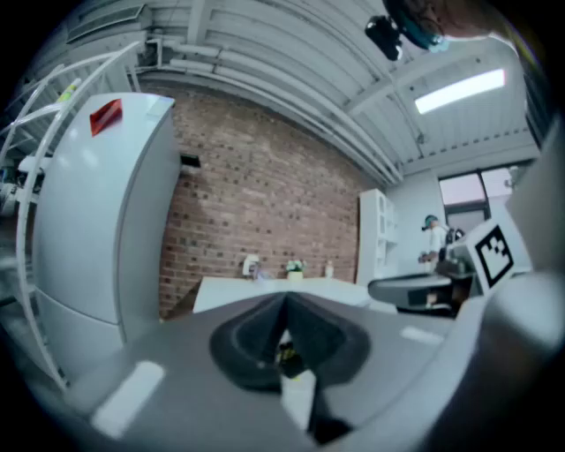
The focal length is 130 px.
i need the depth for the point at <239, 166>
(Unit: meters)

1.028 meters

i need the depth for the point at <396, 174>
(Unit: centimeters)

196.6 centimeters

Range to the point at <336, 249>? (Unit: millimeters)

1503 millimeters

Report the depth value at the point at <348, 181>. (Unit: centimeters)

176.0 centimeters

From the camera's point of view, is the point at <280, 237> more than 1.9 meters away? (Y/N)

N

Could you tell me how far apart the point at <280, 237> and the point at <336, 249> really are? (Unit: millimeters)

763 millimeters

